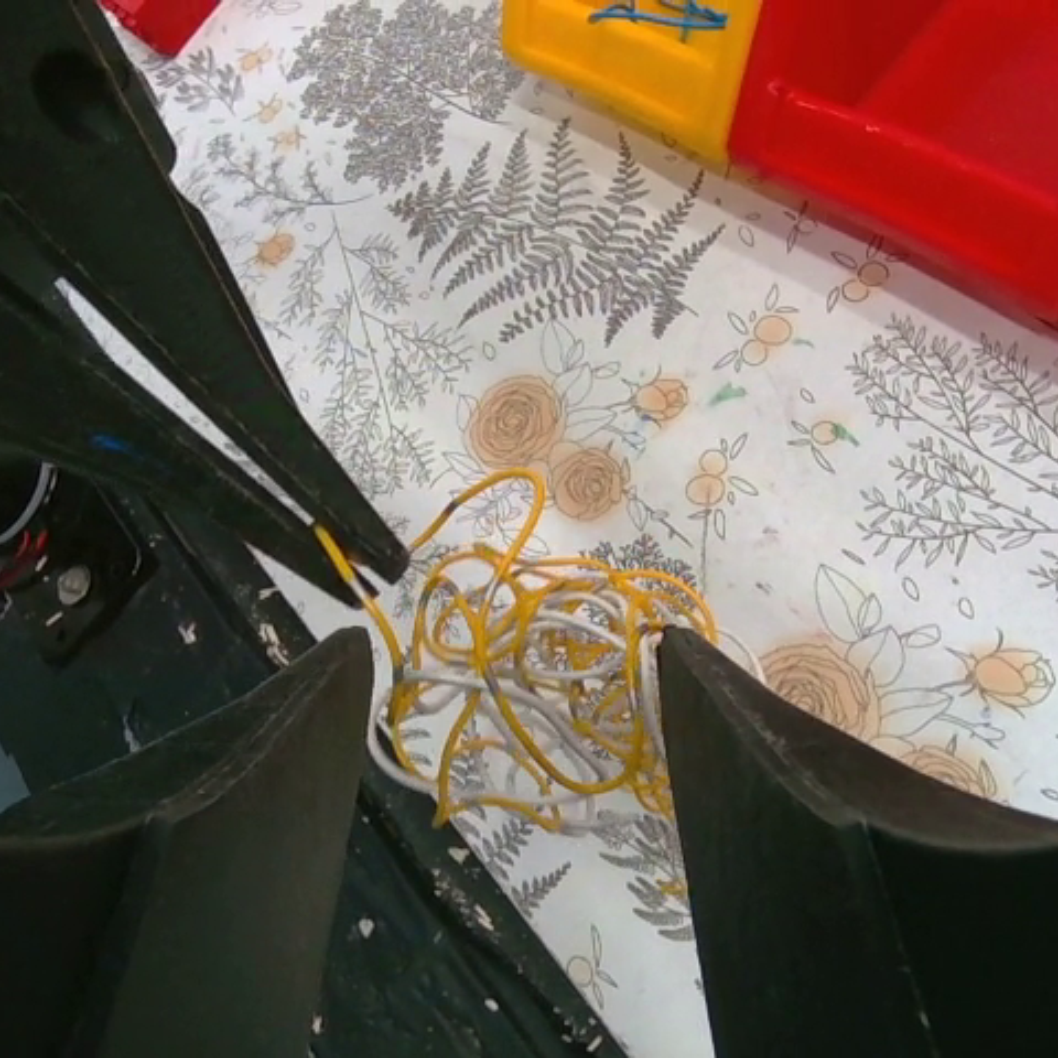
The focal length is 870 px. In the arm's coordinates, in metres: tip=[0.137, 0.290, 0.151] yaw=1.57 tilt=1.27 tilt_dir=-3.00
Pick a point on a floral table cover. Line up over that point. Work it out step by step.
Floral table cover: pixel (953, 527)
Where the gripper would land: (703, 748)
Gap right in the image: about 0.080 m
Gap up in the image: about 0.060 m
Image right, in the arm's axes = (cos(yaw), sin(yaw)) = (cos(1.57), sin(1.57)) = (0.001, 1.000)
Image up, in the arm's axes = (-sin(yaw), cos(yaw)) = (-1.000, 0.001)
Move = gap right * image right + gap up * image up = 0.080 * (0.001, 1.000) + 0.060 * (-1.000, 0.001) = (-0.060, 0.080) m
New position = tip + move = (0.137, 0.290) + (-0.060, 0.080) = (0.077, 0.370) m
Distance to move = sqrt((-0.060)^2 + 0.080^2) = 0.100 m
Lined up to begin with (within 0.02 m)? 0.100 >= 0.02, so no
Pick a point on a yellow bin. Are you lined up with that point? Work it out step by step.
Yellow bin: pixel (668, 78)
Where the gripper would land: (703, 748)
Gap right in the image: about 0.016 m (measured in the arm's xy plane; from this camera angle, the point appears left of the landing spot)
Gap up in the image: about 0.220 m
Image right, in the arm's axes = (cos(yaw), sin(yaw)) = (cos(1.57), sin(1.57)) = (0.001, 1.000)
Image up, in the arm's axes = (-sin(yaw), cos(yaw)) = (-1.000, 0.001)
Move = gap right * image right + gap up * image up = 0.016 * (0.001, 1.000) + 0.220 * (-1.000, 0.001) = (-0.220, 0.016) m
New position = tip + move = (0.137, 0.290) + (-0.220, 0.016) = (-0.083, 0.306) m
Distance to move = sqrt((-0.220)^2 + 0.016^2) = 0.221 m
Lined up (within 0.02 m)? 0.221 >= 0.02, so no
